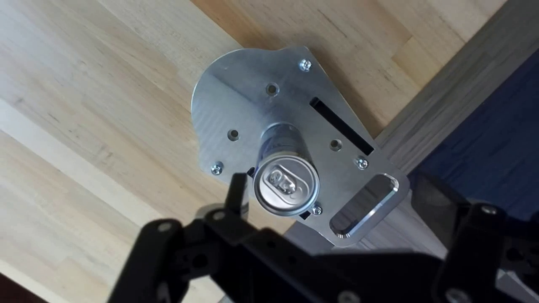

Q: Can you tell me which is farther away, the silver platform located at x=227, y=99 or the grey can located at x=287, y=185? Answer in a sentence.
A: It's the silver platform.
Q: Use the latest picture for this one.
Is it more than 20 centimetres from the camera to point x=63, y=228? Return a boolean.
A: true
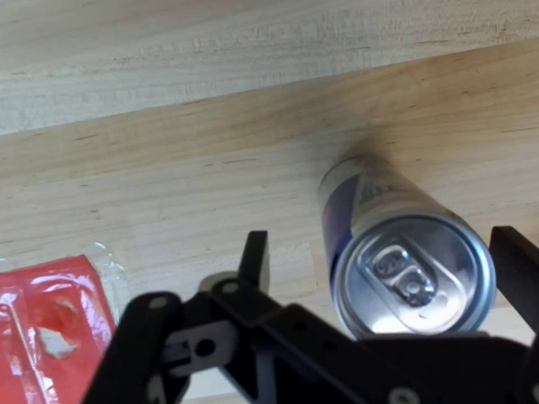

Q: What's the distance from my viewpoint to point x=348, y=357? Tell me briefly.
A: 8.1 centimetres from the camera.
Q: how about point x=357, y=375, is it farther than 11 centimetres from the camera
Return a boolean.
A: false
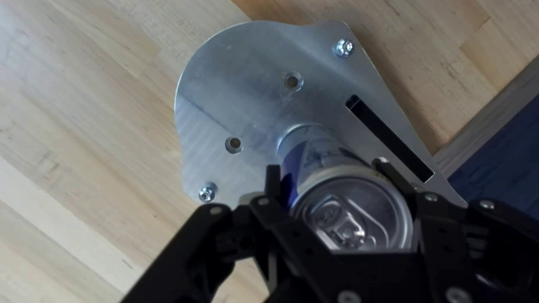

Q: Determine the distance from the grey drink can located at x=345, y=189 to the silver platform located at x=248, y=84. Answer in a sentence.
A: That's roughly 14.1 centimetres.
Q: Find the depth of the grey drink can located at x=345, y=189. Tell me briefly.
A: 12.7 centimetres, roughly.
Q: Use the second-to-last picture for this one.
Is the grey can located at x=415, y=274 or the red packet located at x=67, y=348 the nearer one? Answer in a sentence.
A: The grey can is closer to the camera.
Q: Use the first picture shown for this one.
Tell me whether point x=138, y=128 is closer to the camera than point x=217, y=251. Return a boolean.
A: false
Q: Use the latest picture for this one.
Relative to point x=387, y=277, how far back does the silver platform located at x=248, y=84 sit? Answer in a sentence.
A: My estimate is 15.3 centimetres.
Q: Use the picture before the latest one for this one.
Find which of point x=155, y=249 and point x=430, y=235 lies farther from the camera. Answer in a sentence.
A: I'd go with point x=155, y=249.
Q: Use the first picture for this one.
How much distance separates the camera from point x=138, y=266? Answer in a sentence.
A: It's roughly 9.0 centimetres from the lens.
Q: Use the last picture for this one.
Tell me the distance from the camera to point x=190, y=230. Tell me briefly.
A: About 10.6 centimetres from the camera.
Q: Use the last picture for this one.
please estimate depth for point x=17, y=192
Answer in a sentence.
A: It's 27.1 centimetres away.
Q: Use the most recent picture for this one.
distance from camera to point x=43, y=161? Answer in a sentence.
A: The camera is 26.5 centimetres from point x=43, y=161.
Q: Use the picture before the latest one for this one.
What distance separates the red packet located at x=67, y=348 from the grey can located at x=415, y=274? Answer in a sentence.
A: It's about 24.9 centimetres.
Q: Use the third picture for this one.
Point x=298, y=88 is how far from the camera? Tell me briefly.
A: About 24.2 centimetres.
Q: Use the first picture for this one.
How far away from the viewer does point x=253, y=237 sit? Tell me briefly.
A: Somewhere near 9.6 centimetres.
